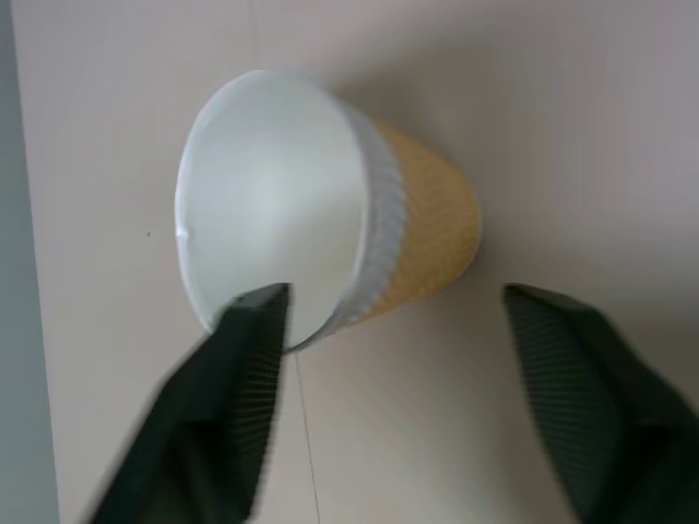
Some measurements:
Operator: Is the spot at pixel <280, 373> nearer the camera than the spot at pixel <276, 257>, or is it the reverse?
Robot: The spot at pixel <280, 373>.
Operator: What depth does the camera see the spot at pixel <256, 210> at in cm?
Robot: About 14.4 cm.
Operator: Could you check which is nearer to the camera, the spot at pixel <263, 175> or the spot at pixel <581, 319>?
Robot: The spot at pixel <581, 319>.
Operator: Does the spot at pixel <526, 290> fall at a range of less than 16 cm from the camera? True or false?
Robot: True.
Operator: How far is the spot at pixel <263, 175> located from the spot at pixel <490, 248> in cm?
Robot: About 8.4 cm.
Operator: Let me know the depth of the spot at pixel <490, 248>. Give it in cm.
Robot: About 15.6 cm.
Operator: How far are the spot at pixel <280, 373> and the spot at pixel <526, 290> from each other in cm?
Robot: About 6.1 cm.
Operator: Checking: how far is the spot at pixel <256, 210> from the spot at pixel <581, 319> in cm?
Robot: About 10.3 cm.
